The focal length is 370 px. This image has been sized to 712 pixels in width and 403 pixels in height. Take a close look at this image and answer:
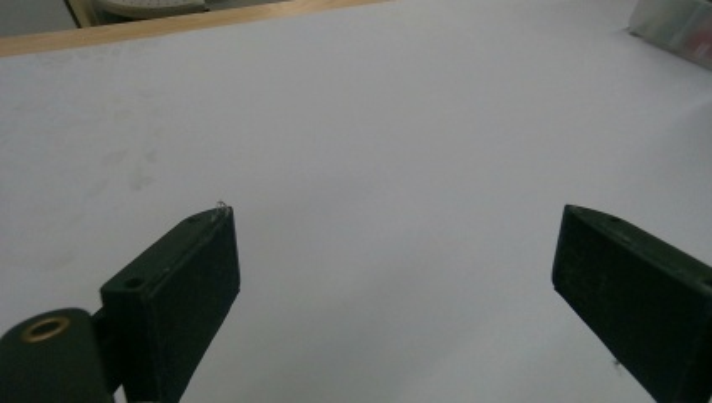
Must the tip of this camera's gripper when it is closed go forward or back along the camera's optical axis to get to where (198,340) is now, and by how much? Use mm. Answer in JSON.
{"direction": "back", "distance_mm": 38}

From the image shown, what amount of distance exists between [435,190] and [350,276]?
3.09 inches

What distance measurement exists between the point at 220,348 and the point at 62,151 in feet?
0.544

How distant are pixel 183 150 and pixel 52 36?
0.855 feet

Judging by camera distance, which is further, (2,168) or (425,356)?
(2,168)

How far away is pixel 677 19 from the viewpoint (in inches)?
14.28

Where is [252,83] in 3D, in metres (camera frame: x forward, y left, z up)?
(0.282, 0.080, 0.092)

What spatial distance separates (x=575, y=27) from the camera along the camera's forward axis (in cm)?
40.8

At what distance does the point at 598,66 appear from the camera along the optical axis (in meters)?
0.346

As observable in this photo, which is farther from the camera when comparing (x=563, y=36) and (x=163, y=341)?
(x=563, y=36)

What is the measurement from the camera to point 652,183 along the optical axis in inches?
9.26

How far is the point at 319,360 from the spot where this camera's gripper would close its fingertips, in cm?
7.2

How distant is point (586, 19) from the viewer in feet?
1.398

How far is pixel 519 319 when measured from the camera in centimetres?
16.6

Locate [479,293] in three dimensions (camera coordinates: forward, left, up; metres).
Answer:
(0.175, -0.059, -0.044)

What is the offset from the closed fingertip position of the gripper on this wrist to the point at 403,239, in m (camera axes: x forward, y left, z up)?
(0.079, -0.015, -0.013)

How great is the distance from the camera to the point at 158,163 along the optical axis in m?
0.217

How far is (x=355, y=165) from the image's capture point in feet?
0.750

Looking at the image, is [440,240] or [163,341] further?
[440,240]

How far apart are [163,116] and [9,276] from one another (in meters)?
0.126

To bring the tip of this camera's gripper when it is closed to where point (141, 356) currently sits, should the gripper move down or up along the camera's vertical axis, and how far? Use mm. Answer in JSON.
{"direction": "down", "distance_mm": 19}

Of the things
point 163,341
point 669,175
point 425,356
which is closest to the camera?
point 163,341

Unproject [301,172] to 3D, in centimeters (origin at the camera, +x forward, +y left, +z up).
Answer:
(22.1, 3.3, 1.8)

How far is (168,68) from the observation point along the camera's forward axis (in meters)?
0.289

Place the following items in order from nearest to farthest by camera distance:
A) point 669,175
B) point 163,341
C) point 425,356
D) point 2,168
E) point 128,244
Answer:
point 163,341
point 425,356
point 128,244
point 2,168
point 669,175

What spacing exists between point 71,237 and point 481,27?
398 millimetres

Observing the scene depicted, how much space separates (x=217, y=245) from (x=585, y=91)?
0.340 metres
